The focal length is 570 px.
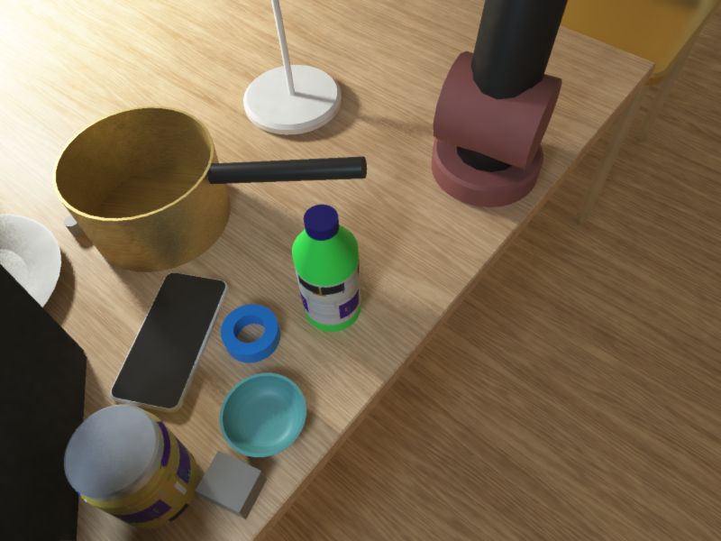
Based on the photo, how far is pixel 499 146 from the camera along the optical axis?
612mm

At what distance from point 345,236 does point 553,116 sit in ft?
1.364

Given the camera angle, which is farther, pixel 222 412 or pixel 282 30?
pixel 282 30

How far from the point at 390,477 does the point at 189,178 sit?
723mm

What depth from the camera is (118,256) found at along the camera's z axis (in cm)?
62.4

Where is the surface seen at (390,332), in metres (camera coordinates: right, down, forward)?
(0.031, 0.064, 0.593)

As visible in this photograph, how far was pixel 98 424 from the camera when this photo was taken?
434 millimetres

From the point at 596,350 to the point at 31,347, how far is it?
113.6cm

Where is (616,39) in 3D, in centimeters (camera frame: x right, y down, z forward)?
(51.9, -46.8, 115.5)

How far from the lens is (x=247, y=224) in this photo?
67.9 cm

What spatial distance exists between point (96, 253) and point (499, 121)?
1.559ft

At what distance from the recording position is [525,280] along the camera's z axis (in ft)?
4.531

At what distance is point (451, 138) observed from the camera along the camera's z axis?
641 millimetres

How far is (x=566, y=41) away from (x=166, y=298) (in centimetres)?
68.6

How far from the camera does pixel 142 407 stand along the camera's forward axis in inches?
21.74

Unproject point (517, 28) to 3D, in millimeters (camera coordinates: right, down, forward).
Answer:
(149, -229, 540)

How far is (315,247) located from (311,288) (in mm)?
51

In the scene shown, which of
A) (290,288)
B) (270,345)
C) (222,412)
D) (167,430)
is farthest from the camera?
(290,288)

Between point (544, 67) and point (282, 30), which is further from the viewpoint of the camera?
point (282, 30)

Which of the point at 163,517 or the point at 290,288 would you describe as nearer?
the point at 163,517

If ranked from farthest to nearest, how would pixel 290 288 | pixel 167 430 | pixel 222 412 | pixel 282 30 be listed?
pixel 282 30, pixel 290 288, pixel 222 412, pixel 167 430

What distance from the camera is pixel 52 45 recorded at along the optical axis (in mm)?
891

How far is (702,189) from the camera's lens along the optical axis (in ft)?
5.009
